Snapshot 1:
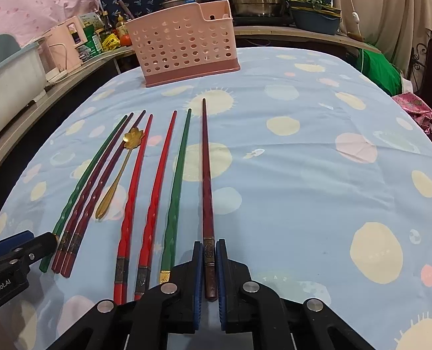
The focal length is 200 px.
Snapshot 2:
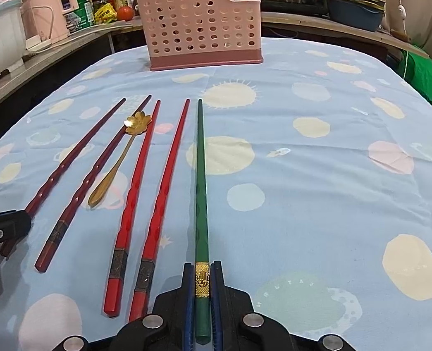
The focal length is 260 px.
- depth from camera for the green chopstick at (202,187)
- 6.8 inches
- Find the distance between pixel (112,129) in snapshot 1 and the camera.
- 10.5 inches
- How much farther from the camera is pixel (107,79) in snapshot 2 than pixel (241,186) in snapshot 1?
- 9.2 inches
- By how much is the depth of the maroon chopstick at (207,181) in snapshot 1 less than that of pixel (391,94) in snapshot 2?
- 5.2 inches
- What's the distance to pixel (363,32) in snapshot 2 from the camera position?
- 24.9 inches
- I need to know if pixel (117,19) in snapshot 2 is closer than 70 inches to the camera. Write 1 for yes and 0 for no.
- 1
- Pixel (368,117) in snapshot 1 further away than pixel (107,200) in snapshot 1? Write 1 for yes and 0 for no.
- 1
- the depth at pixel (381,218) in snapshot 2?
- 5.7 inches
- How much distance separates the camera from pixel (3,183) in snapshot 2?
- 8.2 inches
